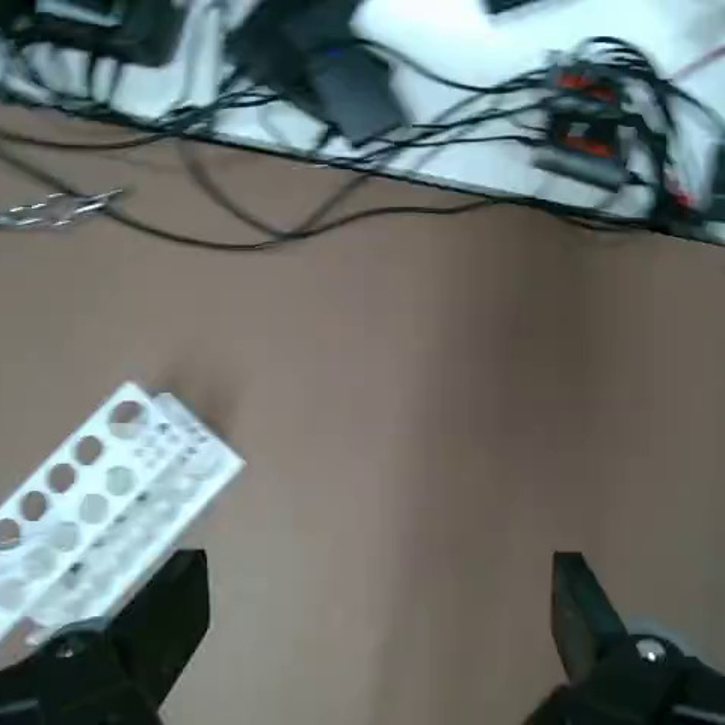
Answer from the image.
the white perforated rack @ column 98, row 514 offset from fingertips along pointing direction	11 inches
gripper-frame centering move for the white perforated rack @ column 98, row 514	9 inches left and 4 inches down
